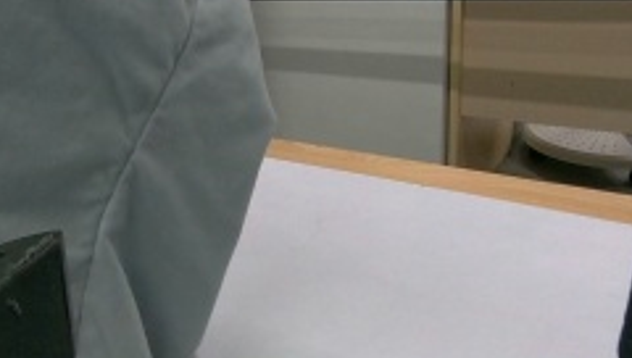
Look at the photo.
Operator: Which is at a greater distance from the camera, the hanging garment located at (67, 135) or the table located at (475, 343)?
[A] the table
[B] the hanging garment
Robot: [A]
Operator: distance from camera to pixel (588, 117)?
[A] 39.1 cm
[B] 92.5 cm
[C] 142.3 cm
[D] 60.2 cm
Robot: [C]
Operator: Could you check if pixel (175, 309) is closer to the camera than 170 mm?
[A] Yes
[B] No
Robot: [B]
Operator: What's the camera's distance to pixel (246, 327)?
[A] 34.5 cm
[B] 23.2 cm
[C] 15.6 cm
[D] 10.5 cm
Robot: [A]
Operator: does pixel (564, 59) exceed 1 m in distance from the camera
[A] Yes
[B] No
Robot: [A]
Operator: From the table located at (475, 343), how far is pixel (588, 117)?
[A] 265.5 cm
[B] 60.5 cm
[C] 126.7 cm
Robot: [C]
